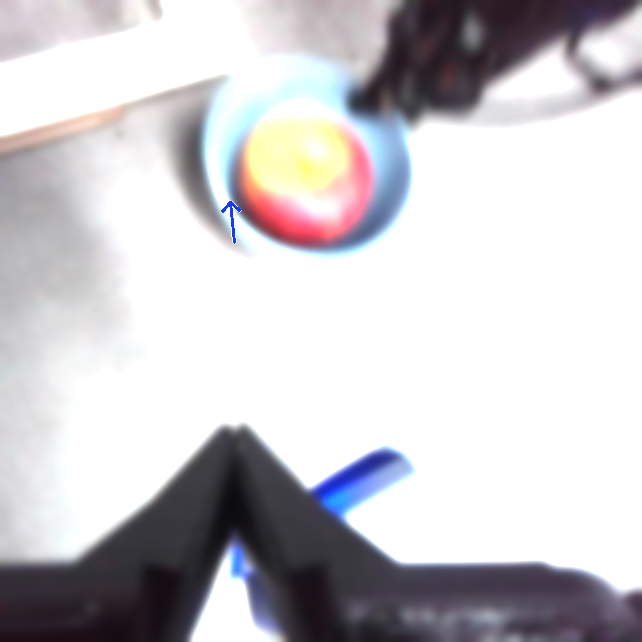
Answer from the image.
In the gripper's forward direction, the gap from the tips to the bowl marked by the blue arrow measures 0.277 m.
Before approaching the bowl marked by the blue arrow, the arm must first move 0.003 m left and 0.008 m up.
